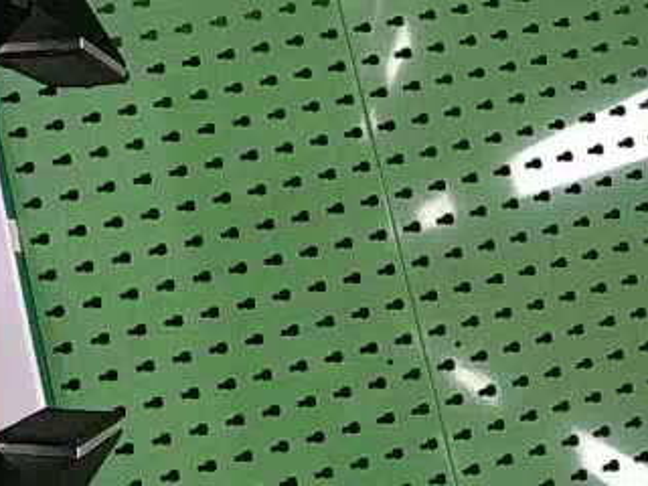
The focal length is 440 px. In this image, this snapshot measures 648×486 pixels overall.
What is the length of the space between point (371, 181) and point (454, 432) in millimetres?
375

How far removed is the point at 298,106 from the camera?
629 mm

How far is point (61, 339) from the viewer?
595 millimetres

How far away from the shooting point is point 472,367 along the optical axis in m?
0.617

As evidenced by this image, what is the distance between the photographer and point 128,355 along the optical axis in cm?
59.7

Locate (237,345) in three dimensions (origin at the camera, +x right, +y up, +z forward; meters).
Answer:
(-0.118, -0.141, 0.605)

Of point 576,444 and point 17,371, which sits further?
point 576,444

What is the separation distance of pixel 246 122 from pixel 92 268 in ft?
0.977

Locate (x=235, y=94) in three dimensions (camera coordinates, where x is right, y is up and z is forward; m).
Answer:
(-0.125, 0.212, 0.625)

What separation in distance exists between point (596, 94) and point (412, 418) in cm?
55.8

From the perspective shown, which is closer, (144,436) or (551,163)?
(144,436)

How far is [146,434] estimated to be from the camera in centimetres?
59.2

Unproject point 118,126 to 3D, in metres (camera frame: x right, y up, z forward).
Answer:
(-0.286, 0.162, 0.615)

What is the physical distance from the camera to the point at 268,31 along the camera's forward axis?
2.078 feet

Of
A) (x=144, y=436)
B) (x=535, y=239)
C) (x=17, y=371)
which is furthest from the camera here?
(x=535, y=239)

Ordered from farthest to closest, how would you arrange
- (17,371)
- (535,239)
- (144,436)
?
1. (535,239)
2. (144,436)
3. (17,371)

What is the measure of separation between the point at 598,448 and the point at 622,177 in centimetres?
40.3

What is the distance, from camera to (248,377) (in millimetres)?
603

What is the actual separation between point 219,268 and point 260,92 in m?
0.257

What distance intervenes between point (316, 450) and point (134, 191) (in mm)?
438

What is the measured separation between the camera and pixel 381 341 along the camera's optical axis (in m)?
0.614

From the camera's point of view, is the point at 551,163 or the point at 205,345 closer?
the point at 205,345

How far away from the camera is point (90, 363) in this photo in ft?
1.951
